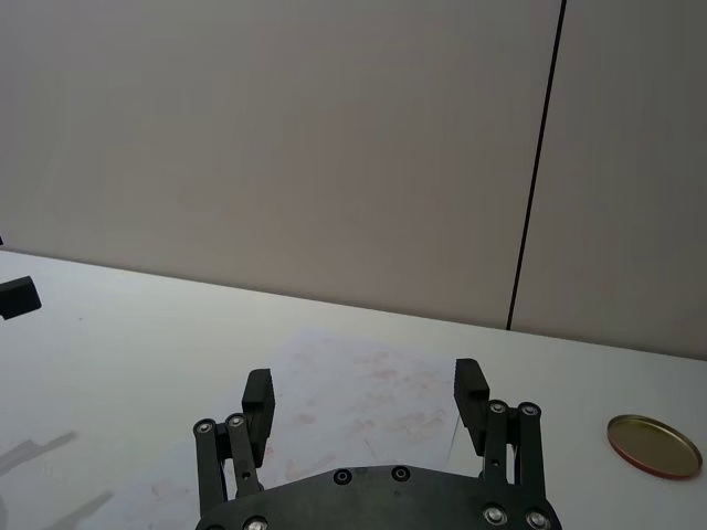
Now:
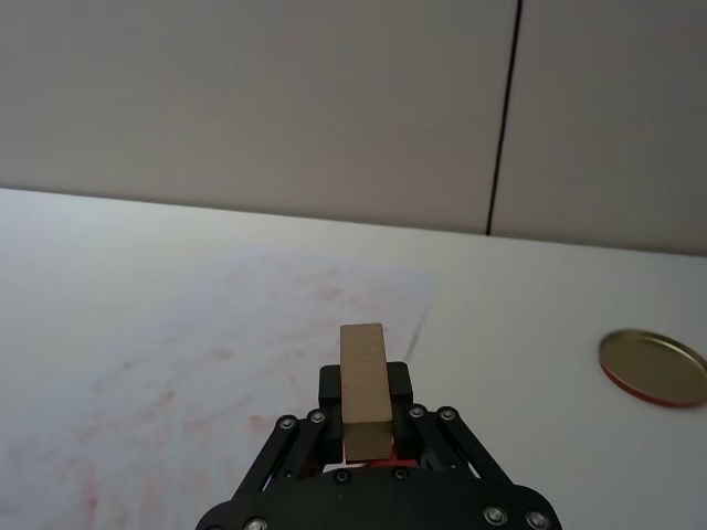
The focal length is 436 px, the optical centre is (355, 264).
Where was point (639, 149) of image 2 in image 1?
[629, 268]
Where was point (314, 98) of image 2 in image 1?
[369, 212]
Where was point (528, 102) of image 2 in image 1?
[542, 226]
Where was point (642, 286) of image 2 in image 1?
[638, 379]
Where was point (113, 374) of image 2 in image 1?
hidden
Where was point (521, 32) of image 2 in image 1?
[537, 176]
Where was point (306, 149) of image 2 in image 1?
[359, 250]
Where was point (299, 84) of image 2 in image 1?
[358, 200]
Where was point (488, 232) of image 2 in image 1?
[509, 327]
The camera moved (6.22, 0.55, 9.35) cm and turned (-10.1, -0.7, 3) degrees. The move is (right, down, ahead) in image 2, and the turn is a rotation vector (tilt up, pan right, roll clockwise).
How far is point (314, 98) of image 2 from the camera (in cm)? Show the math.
Same point in image 1: (369, 212)
Lens distortion: small
Without the rotation = (369, 212) rotated by (10.1, 0.7, -3) degrees = (370, 131)
Parallax in x = 370 − 314 = 56 px
Pixels from centre = 370 − 355 = 15 px
Depth = (focal length × move right − pixels from centre × move ahead) / parallax = (436 × 6.22 − 15 × 9.35) / 56 = (2711.92 − 140.25) / 56 = 2571.67 / 56 = 45.9 cm
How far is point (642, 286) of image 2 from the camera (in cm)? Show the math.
Same point in image 1: (638, 379)
Lens distortion: small
Without the rotation = (638, 379) rotated by (10.1, 0.7, -3) degrees = (641, 286)
Parallax in x = 641 − 642 = -1 px, too small to triangulate
Estimated depth ≈ 37.3 cm
